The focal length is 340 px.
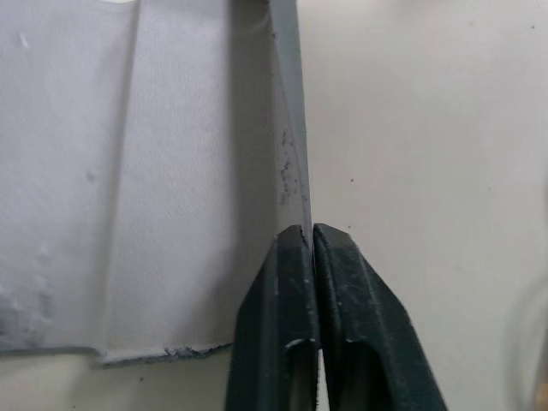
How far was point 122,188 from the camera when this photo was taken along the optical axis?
0.117 meters

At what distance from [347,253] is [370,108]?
0.217 feet

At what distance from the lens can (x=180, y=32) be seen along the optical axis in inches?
5.82

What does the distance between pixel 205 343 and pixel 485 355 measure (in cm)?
8.2

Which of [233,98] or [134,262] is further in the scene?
[233,98]

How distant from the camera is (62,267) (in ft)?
0.333

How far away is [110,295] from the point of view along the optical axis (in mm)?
96

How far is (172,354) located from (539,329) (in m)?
0.108

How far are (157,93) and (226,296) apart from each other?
0.250 ft

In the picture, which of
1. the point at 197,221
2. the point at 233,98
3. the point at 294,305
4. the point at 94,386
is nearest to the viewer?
the point at 294,305

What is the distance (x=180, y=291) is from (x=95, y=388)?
1.25 inches

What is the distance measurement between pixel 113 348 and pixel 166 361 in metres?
0.015

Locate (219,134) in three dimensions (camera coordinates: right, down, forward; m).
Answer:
(-0.020, -0.027, 0.128)

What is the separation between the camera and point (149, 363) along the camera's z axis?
85 mm

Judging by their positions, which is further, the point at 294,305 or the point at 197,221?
the point at 197,221

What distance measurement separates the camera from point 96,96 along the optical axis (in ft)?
0.420

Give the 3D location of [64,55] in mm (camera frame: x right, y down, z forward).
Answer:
(-87, -63, 138)

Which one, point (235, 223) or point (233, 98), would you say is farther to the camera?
point (233, 98)

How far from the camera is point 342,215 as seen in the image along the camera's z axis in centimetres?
10.8

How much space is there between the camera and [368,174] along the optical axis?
0.117 m

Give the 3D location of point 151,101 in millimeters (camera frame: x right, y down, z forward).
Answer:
(-43, -37, 119)

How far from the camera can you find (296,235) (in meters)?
0.097

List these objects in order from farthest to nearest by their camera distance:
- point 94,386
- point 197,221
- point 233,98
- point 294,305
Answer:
point 233,98
point 197,221
point 94,386
point 294,305
